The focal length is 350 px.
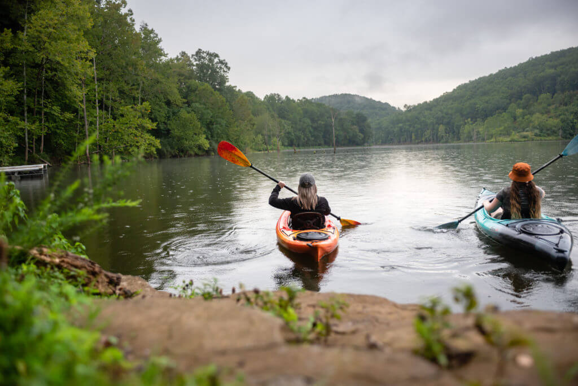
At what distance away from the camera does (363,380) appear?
4.70 feet

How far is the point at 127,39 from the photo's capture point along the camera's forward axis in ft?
106

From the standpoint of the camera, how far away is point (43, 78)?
965 inches

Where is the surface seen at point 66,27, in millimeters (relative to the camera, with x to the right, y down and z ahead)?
(-14540, -10781, 22766)

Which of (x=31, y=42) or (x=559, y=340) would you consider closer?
(x=559, y=340)

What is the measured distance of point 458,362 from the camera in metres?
1.50

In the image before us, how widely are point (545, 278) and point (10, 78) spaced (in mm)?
28567

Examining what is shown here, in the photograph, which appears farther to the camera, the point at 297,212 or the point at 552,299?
the point at 297,212

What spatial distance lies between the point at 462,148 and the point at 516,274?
219ft

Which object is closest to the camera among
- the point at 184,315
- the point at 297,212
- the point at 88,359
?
the point at 88,359

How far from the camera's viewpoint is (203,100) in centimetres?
5625

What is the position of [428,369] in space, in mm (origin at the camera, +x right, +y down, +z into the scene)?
(596, 757, 1492)

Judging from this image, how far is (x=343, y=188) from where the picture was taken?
48.1 ft

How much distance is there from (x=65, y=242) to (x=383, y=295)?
416cm

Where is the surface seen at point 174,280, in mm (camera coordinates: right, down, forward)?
(-1720, 1312, 5246)

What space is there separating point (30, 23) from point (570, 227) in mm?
28637

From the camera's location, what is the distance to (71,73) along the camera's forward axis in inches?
972

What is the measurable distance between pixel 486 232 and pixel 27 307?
7462mm

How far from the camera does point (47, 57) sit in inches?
928

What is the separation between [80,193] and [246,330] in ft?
47.1

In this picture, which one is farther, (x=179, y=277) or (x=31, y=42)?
(x=31, y=42)

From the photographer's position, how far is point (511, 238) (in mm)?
6016

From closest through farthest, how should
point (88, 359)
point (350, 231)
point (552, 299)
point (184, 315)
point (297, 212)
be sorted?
1. point (88, 359)
2. point (184, 315)
3. point (552, 299)
4. point (297, 212)
5. point (350, 231)
